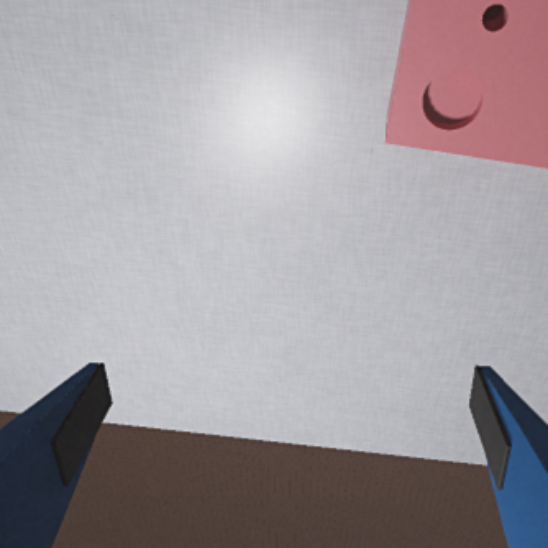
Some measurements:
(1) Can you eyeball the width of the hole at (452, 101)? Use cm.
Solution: approx. 3 centimeters
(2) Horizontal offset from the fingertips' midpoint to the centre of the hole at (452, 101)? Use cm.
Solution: approx. 6 centimeters
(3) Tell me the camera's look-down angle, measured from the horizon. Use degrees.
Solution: approx. 53°
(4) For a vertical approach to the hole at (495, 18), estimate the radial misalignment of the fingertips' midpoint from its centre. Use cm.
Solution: approx. 9 centimeters
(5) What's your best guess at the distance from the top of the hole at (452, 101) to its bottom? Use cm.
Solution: approx. 1 centimeter
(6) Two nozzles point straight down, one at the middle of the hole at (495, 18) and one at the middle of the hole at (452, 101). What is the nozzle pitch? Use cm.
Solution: approx. 5 centimeters
